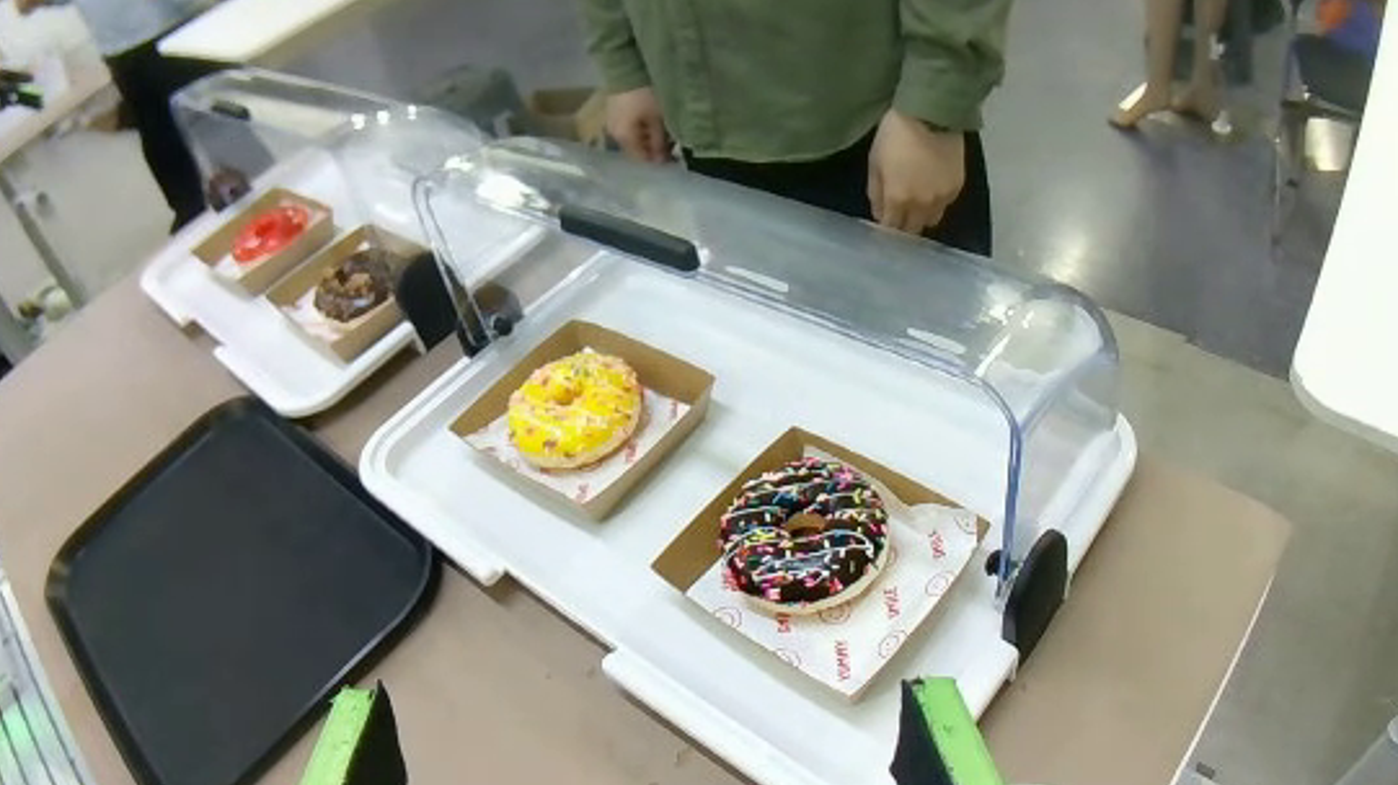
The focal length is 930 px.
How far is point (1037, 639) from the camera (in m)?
0.457
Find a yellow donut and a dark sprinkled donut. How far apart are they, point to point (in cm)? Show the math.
Yellow donut: pixel (577, 409), depth ≈ 61.1 cm
Dark sprinkled donut: pixel (804, 530), depth ≈ 50.3 cm
Difference in the image plane ≈ 15.3 cm
Depth difference = 61.1 − 50.3 = 10.8 cm
Total distance = √(difference in the image plane² + depth difference²) = √(15.3² + 10.8²) = 18.7 cm
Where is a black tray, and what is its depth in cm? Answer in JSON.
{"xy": [244, 577], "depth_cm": 61.4}
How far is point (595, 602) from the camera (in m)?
0.542
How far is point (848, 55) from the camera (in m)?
0.750
